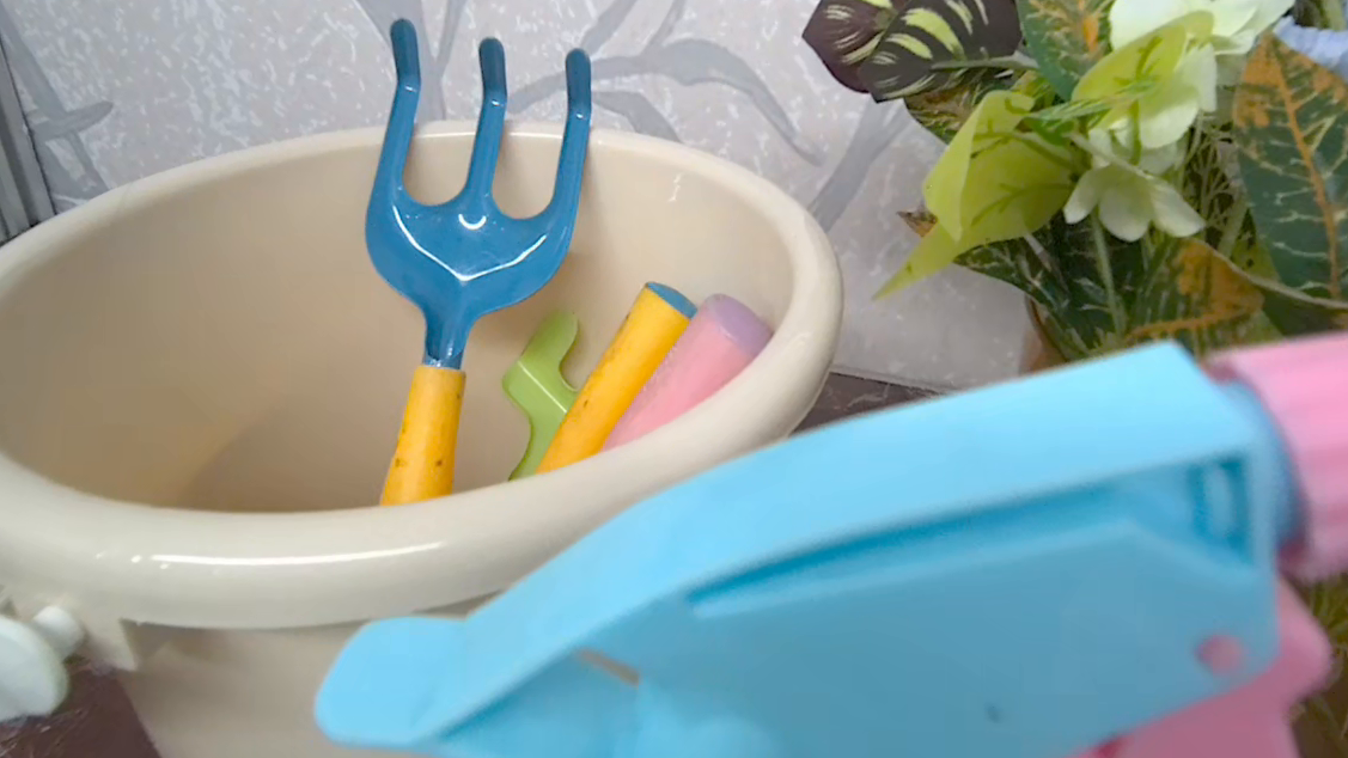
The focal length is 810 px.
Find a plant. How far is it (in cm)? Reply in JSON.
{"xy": [1251, 124], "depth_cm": 20.4}
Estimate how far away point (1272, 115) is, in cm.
20.5
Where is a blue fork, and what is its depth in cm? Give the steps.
Location: (462, 258)
Edges: (372, 259), (548, 281)
Span in the image = sqrt((548 - 372)**2 + (281 - 259)**2) = 177 px
Physical span ~ 6.0 cm
Depth = focal length * physical span / span in the image = 810 * 6.0 / 177 = 27.5 cm
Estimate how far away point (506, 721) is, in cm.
6.8
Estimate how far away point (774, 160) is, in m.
0.517
